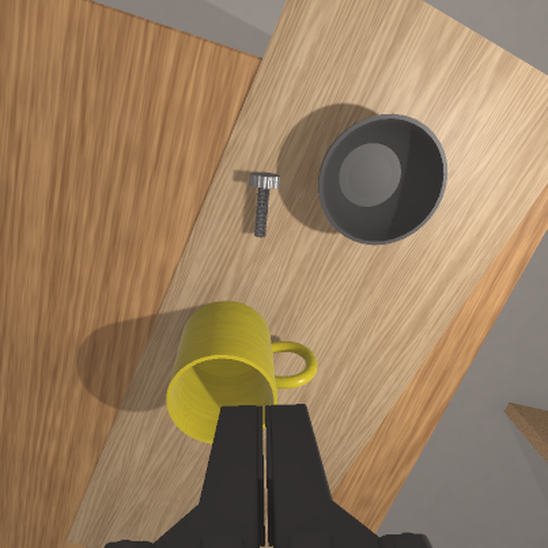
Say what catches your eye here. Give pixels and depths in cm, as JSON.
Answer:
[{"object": "bowl", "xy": [382, 178], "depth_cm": 34.5}, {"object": "mug", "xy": [227, 377], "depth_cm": 40.8}, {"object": "bolt", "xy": [263, 197], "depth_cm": 33.2}]

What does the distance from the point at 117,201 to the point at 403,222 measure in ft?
0.767

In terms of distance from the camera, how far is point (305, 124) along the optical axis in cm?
32.9

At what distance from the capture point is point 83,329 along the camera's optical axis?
1.264 ft

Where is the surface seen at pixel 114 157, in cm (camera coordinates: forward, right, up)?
(33.0, -12.6, 9.3)

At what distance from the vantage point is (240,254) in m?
0.366

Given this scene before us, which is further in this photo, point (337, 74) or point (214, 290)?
point (214, 290)

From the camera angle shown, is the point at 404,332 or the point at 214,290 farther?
the point at 404,332

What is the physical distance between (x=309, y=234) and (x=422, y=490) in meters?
1.852

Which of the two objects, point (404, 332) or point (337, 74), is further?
point (404, 332)

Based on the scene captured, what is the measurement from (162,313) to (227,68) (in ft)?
0.699

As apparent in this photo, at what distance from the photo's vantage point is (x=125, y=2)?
1.073 m

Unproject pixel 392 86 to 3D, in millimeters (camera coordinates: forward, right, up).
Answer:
(323, 90, 144)

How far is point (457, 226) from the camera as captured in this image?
0.370 m

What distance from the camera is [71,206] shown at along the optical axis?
342 millimetres

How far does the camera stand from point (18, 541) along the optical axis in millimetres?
484

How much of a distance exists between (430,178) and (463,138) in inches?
1.94

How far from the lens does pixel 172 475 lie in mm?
458
